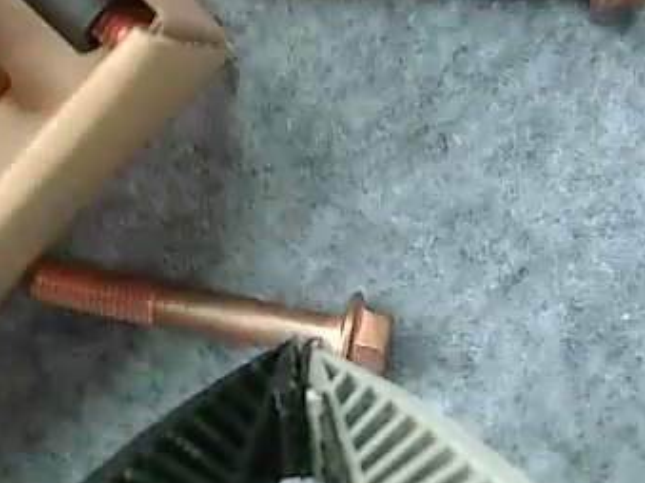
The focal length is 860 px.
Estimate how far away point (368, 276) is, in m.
0.176
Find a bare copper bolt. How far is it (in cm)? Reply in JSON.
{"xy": [356, 335], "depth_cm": 16.7}
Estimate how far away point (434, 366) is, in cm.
17.9
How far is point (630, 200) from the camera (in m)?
0.169
